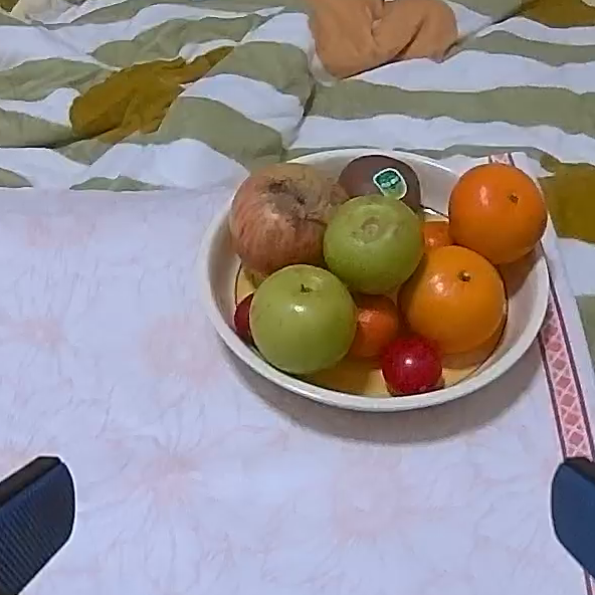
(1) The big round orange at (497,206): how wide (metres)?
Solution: 0.057 metres
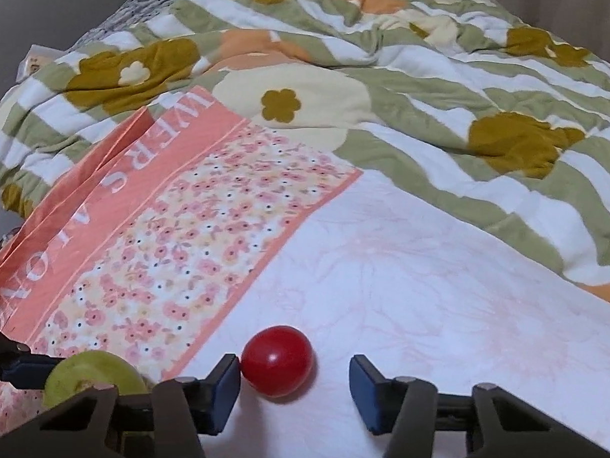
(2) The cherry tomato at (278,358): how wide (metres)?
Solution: 0.029 metres
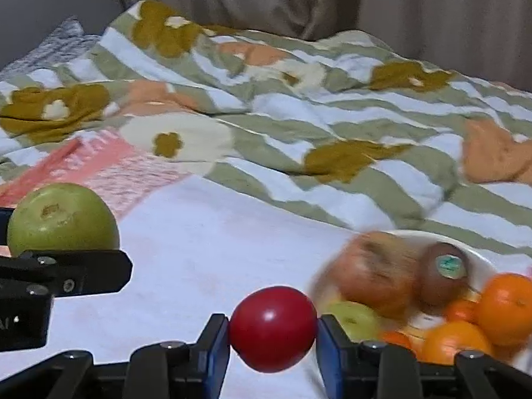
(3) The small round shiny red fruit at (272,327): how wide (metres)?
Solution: 0.030 metres
